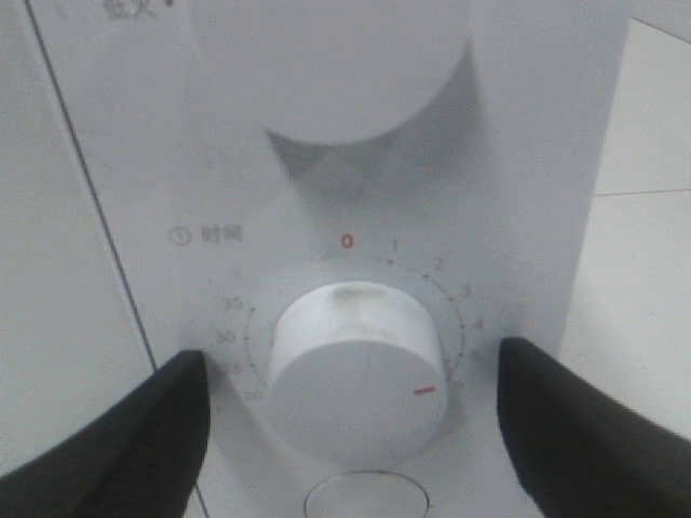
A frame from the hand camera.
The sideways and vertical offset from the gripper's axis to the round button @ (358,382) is 0.2 cm left and 1.5 cm up.
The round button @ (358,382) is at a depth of 10.4 cm.
